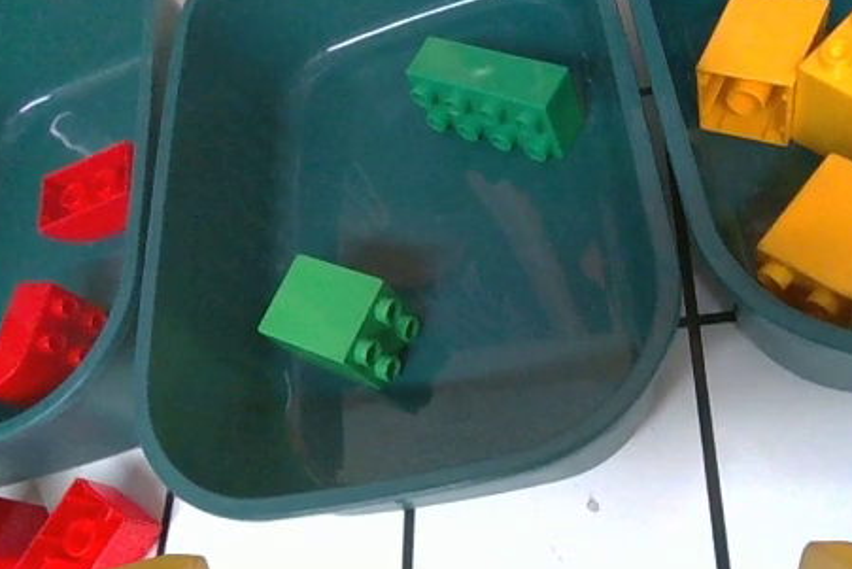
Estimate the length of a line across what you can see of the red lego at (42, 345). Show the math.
True size ≈ 5.1 cm
Edges: (16, 406), (67, 290)
Apparent size = √((67 - 16)² + (406 - 290)²) = 127 px
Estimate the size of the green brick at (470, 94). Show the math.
True size ≈ 7.0 cm
Edges: (408, 80), (583, 121)
Apparent size = √((583 - 408)² + (121 - 80)²) = 180 px
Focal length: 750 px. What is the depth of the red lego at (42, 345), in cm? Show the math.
Distance = focal length × true size / apparent size = 750 × 5.1 / 127 = 30.1 cm
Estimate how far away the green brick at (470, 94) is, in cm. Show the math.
Distance = focal length × true size / apparent size = 750 × 7.0 / 180 = 29.2 cm
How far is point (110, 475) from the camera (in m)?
0.295
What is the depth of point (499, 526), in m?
0.242
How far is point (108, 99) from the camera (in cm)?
38.8
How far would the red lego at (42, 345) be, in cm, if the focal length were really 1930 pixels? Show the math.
Distance = focal length × true size / apparent size = 1930 × 5.1 / 127 = 77.5 cm
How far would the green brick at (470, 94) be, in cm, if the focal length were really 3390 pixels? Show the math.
Distance = focal length × true size / apparent size = 3390 × 7.0 / 180 = 131.8 cm
